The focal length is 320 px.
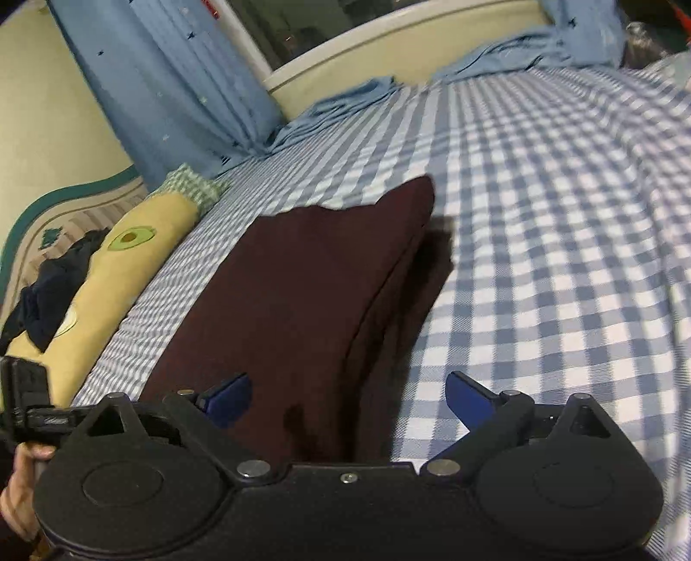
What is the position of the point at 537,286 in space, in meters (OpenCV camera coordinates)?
(0.130, -0.008, 0.197)

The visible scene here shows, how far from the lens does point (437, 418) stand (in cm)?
17.1

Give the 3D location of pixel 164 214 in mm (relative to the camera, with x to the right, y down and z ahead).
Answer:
(-547, -248, 818)

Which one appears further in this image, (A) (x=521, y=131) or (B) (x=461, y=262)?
(A) (x=521, y=131)

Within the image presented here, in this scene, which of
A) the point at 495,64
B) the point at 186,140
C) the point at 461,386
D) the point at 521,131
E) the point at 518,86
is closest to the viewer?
the point at 461,386

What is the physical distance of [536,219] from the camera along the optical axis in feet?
0.794

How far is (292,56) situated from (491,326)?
1.435 metres

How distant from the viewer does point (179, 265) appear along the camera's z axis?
686 millimetres

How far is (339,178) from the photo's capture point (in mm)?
538

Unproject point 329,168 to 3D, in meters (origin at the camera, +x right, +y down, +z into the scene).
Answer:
(-0.041, -0.265, 0.619)

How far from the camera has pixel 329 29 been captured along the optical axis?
985 millimetres

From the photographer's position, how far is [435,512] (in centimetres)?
4.5

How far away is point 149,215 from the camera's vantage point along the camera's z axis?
2.628 feet

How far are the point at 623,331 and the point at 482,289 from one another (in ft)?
0.355

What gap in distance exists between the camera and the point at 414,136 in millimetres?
534

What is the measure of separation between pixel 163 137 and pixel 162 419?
1.771m

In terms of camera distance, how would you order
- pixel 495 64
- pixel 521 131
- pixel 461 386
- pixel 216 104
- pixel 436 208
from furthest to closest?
pixel 216 104 > pixel 495 64 > pixel 521 131 > pixel 436 208 > pixel 461 386

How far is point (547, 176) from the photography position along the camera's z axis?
0.271 meters

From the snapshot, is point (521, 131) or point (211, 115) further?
point (211, 115)

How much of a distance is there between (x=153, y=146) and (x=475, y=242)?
1.777 meters

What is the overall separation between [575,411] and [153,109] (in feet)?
5.948

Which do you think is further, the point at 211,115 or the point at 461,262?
the point at 211,115
